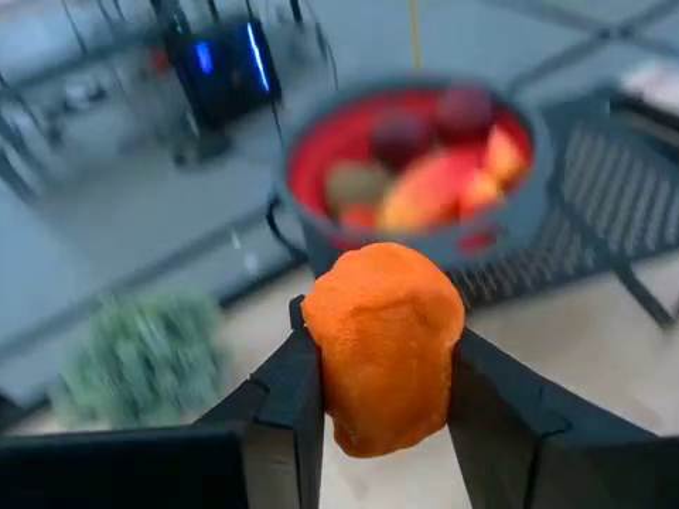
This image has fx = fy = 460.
**At what distance from the camera does the surface at (x=120, y=44) appear? In m, please. Number only.**
2.24

**how far away is the surface at (x=33, y=53) from the camera in this shot
In m, please. Number only.**
2.40

**Of the surface at (x=38, y=31) and the surface at (x=16, y=253), which one is farther from the camera?**
surface at (x=38, y=31)

**Depth to the surface at (x=163, y=275), please. In m, please. Number only.**
1.83

**Which of the surface at (x=412, y=427) and the surface at (x=478, y=243) is at the front, depth-wise?**
surface at (x=412, y=427)

**The surface at (x=412, y=427) from the surface at (x=163, y=275), distance? In m, please. Number only.**
1.88

**Calculate the distance from the surface at (x=120, y=44) to the surface at (x=38, y=31). In m, please. Number only.**
0.68

